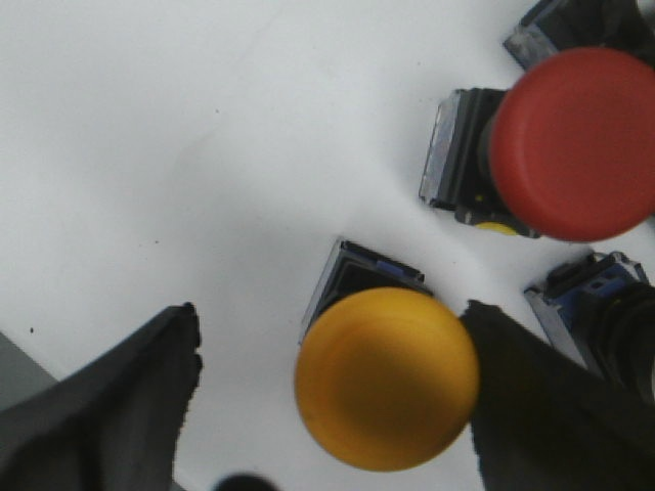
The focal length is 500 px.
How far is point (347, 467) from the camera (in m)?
0.182
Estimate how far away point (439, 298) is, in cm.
18.0
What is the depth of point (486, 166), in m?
0.125
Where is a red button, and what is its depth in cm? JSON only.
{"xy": [571, 145], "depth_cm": 10.0}
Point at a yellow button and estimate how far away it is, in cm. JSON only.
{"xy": [387, 378], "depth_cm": 10.2}
